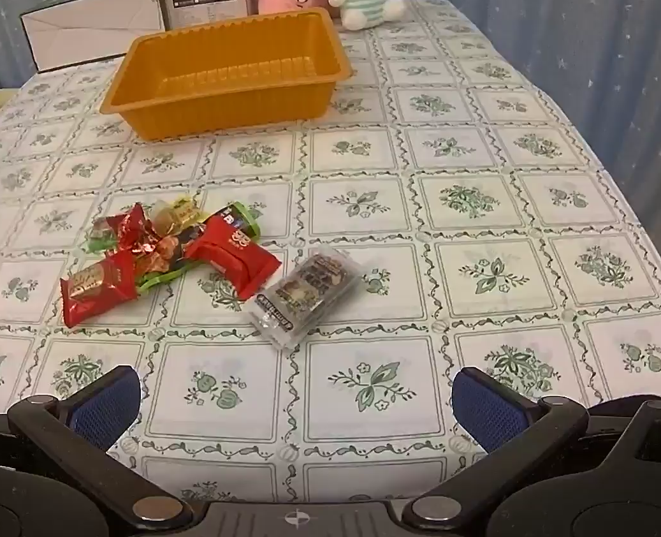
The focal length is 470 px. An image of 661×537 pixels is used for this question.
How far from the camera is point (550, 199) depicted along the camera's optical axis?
411 millimetres

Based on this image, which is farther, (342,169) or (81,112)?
(81,112)

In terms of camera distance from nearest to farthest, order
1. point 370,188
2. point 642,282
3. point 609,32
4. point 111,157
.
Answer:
point 642,282 → point 370,188 → point 111,157 → point 609,32

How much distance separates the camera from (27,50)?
3.712 ft

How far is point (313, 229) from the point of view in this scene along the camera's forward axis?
397mm

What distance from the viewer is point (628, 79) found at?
2.950 feet

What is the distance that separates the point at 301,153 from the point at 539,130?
27.2 cm

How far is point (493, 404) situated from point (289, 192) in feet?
1.14

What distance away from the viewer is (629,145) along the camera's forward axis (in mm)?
1044

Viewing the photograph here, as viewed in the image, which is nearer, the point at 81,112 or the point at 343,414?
the point at 343,414

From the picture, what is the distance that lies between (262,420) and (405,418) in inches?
3.45

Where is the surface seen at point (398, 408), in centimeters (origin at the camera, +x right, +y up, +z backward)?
(4.3, -8.7, -28.7)

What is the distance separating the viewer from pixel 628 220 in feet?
1.26

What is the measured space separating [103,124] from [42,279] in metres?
0.27

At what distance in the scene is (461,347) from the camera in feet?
1.03

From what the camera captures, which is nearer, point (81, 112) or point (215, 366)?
point (215, 366)

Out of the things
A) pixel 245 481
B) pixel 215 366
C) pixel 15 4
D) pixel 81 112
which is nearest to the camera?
pixel 245 481

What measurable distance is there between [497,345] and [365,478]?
0.13 meters

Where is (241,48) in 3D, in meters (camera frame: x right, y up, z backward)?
(-0.119, 0.303, -0.599)

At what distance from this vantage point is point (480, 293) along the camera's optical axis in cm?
34.4

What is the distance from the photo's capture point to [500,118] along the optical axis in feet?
1.68

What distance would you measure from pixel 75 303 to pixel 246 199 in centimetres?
17.9

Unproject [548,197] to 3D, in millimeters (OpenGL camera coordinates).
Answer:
(207, 65, -414)
